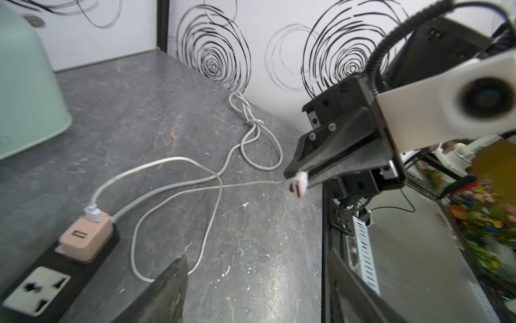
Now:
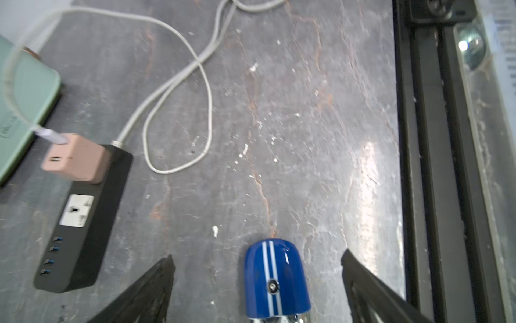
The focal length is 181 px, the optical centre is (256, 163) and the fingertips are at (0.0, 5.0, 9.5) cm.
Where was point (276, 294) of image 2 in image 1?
out of view
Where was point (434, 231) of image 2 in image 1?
out of view
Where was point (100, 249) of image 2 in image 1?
out of view
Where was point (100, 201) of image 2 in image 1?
[75, 284]
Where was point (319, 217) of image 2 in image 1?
out of view
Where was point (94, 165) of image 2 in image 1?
[99, 245]
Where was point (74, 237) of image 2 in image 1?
out of view
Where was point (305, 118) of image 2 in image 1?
[272, 260]
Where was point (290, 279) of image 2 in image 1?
out of view
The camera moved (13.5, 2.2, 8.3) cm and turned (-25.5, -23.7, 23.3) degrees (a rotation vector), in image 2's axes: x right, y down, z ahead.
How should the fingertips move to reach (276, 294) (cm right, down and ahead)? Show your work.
Same point in image 1: out of view, so can't triangulate
Depth ≈ 14.8 cm
Right of the camera ≈ 1.6 cm
Down from the camera ≈ 10.1 cm
From the fingertips = (right, down, depth) − fingertips = (1.6, 10.1, 14.8) − (0.0, 5.0, 9.5) = (1.6, 5.1, 5.3) cm
Is that point where the fingertips would close? no
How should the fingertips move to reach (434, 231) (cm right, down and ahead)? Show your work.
Same point in image 1: out of view, so can't triangulate
Depth ≈ 17.0 cm
Right of the camera ≈ 16.8 cm
Down from the camera ≈ 6.1 cm
From the fingertips = (right, down, depth) − fingertips = (16.8, 6.1, 17.0) − (0.0, 5.0, 9.5) = (16.8, 1.1, 7.5) cm
Is that point where the fingertips would close? no
